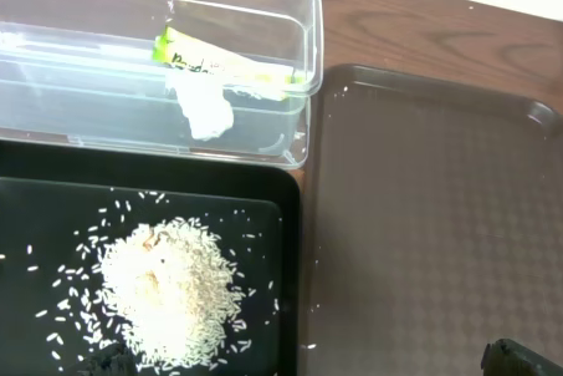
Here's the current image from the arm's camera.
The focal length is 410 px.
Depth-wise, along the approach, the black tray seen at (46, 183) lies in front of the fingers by 24 centimetres.
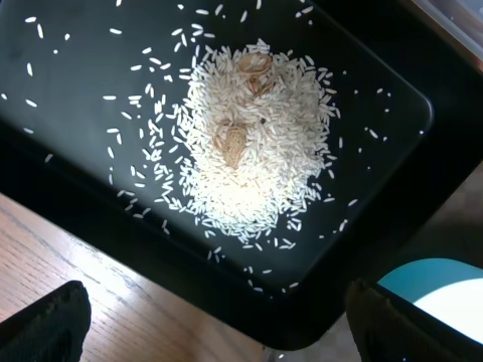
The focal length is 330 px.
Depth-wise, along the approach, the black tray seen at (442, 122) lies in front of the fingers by 12 centimetres.
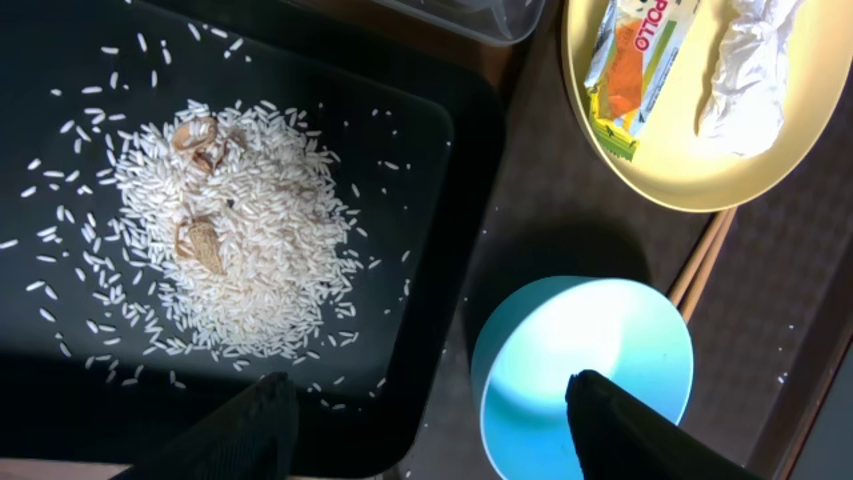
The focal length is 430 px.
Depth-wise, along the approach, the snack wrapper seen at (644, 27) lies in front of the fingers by 18 centimetres.
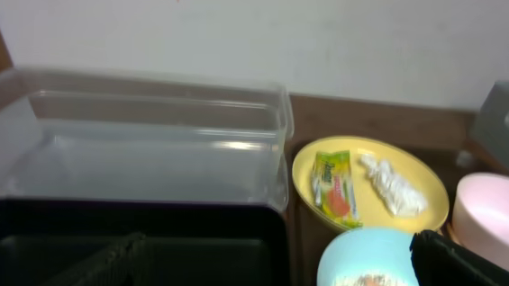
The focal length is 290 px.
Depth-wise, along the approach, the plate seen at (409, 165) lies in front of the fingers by 27 centimetres.
